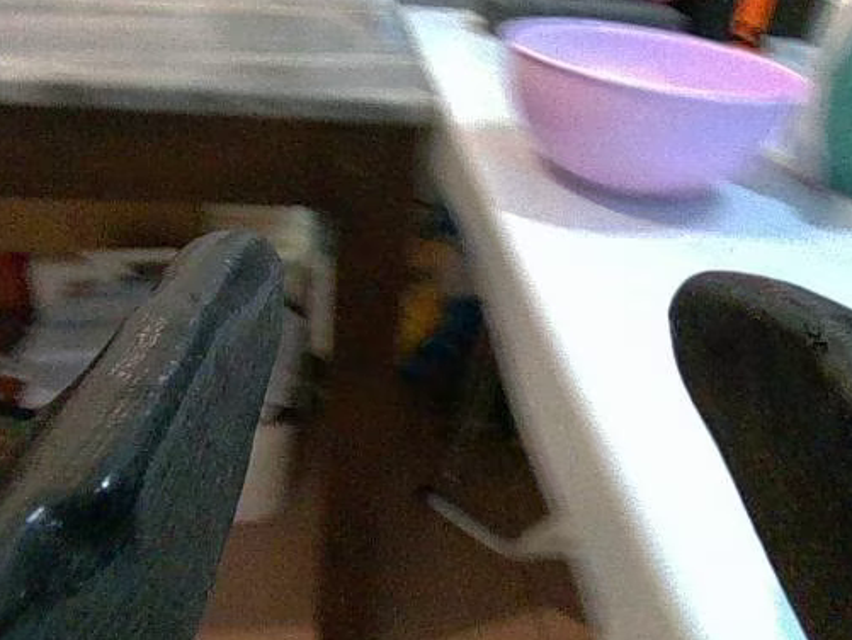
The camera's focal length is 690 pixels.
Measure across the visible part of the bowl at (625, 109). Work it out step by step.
Actual span ~ 11.5 cm
Edges: (514, 91), (770, 133)
Apparent span = sqrt((770 - 514)**2 + (133 - 91)**2) = 259 px
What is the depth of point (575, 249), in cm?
30.4
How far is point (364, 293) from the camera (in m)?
0.548
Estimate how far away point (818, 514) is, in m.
0.071
